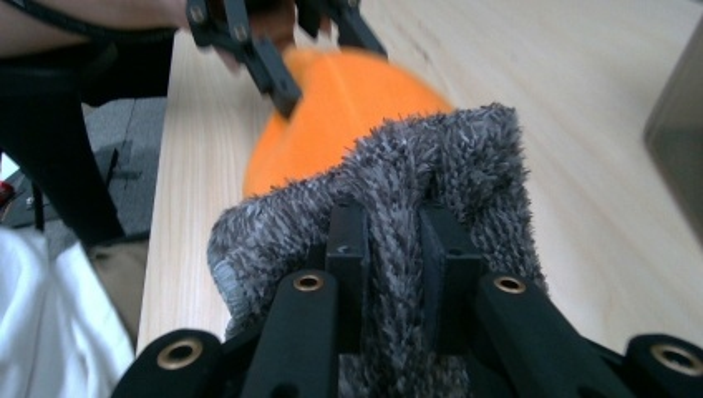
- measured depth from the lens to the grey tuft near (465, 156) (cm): 8.6
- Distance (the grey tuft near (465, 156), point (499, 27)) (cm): 39.4
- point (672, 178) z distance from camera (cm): 23.6
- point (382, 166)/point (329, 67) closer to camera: point (382, 166)
